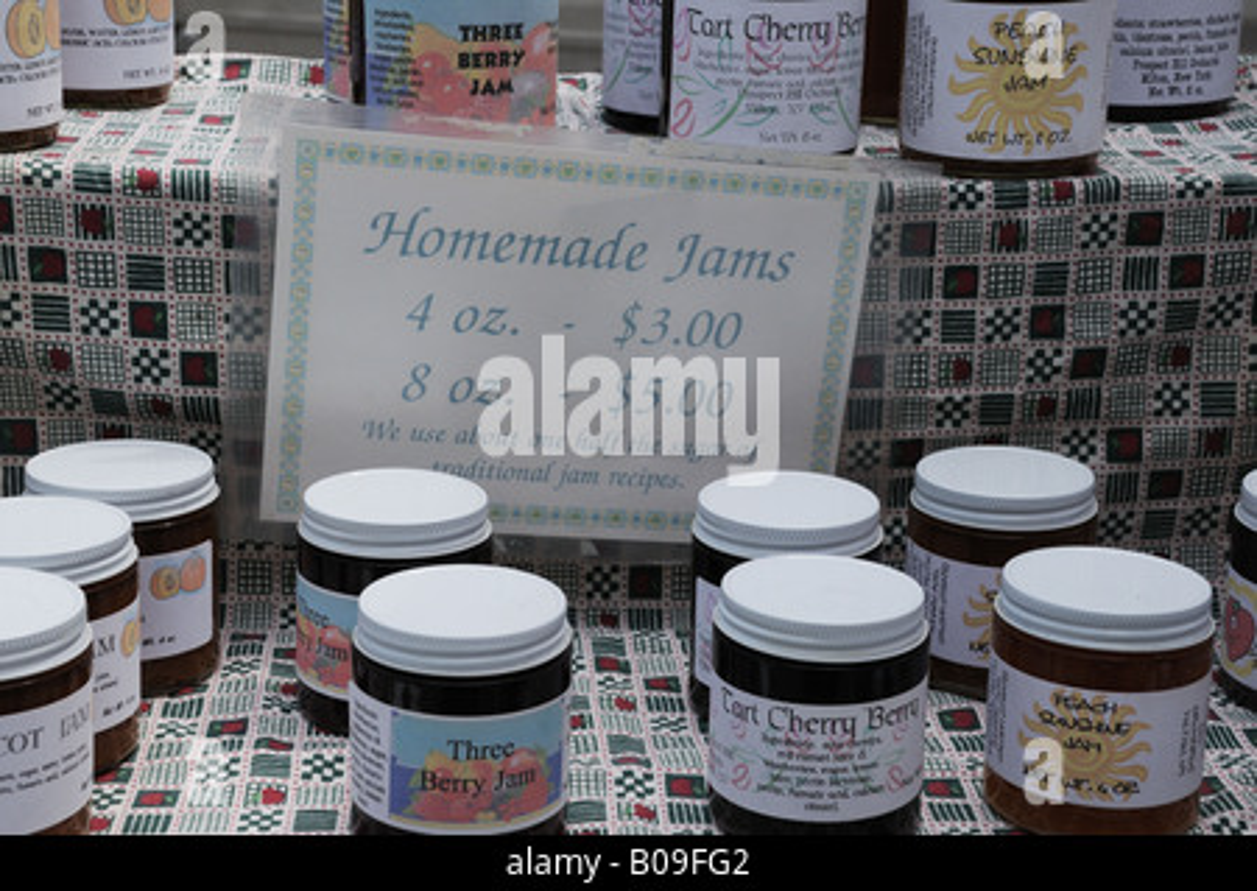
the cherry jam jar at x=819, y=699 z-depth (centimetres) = 82.5
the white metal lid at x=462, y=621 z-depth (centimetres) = 82.8
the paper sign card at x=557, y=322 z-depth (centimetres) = 97.3
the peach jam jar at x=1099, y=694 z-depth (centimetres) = 83.9
